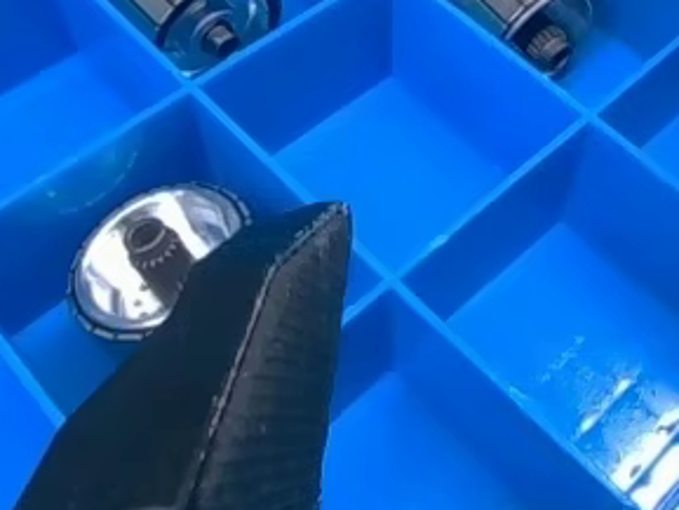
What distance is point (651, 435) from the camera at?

Maybe 0.175 m.

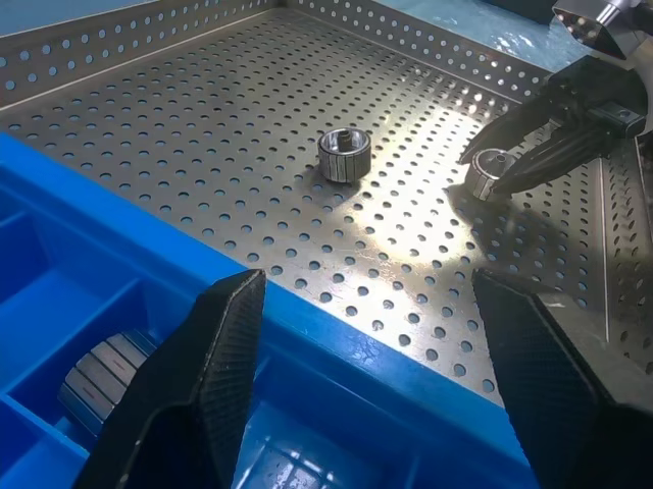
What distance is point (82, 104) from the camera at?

Maybe 0.283 m.

